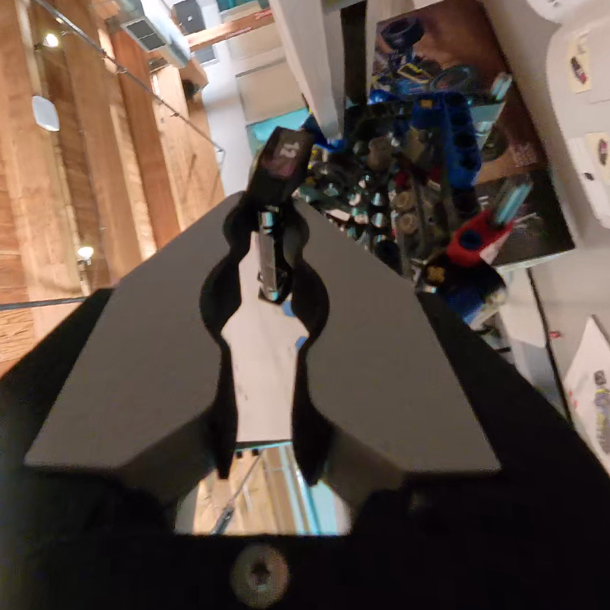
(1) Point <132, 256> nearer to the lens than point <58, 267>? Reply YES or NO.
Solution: NO
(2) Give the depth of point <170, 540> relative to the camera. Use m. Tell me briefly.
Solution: 0.056 meters.
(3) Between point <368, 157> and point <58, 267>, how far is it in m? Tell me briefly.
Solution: Roughly 3.855 meters.
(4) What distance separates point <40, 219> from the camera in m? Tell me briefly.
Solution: Somewhere near 3.455 meters.
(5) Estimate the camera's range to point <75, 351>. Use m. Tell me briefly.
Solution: Close to 0.080 meters.
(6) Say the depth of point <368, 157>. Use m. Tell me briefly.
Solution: Point <368, 157> sits about 0.141 meters away.
